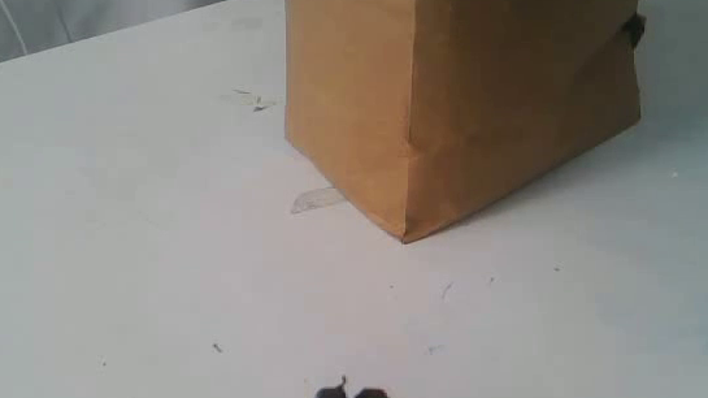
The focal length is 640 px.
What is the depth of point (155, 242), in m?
0.401
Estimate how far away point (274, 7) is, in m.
0.703
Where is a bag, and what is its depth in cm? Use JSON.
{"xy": [439, 94], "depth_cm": 32.5}
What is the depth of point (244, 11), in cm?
70.6
